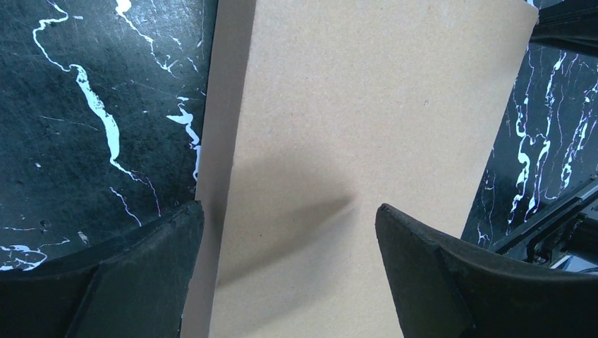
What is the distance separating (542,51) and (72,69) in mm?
400

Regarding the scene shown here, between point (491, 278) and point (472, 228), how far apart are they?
0.33 metres

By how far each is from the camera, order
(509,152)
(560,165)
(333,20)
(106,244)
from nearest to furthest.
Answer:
1. (106,244)
2. (333,20)
3. (509,152)
4. (560,165)

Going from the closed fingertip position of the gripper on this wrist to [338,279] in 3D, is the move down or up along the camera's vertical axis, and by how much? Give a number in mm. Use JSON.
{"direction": "down", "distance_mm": 43}

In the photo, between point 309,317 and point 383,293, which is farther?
point 383,293

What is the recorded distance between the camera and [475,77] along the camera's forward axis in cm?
17.4

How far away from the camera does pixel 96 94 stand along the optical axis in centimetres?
14.9

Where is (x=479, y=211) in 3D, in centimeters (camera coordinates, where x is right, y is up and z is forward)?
(21.1, -4.5, 34.4)

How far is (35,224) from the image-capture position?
0.15 metres

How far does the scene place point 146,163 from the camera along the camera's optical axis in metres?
0.17

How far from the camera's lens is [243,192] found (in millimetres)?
125

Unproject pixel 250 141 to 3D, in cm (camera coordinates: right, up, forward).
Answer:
(-1.7, 1.2, 11.9)

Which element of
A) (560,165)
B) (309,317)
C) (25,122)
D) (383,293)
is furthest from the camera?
(560,165)

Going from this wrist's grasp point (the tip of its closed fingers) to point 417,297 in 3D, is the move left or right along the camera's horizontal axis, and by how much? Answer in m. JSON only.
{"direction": "right", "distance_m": 0.043}

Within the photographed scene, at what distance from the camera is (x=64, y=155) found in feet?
0.49

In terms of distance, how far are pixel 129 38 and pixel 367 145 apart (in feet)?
0.42

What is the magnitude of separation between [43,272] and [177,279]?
0.177ft

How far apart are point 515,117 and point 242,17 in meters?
0.33

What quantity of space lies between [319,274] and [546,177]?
15.49 inches

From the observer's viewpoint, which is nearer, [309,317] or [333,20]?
[333,20]

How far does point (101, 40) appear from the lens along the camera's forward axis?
5.65 inches

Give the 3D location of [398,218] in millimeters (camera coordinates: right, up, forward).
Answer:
(41, -18, 119)

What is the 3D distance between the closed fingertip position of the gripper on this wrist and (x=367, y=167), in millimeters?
45

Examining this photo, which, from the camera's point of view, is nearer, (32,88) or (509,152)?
(32,88)

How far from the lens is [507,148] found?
1.084 ft

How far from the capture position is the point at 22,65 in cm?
13.4

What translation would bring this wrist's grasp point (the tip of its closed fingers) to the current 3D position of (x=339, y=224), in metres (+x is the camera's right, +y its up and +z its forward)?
(0.026, -0.009, 0.008)
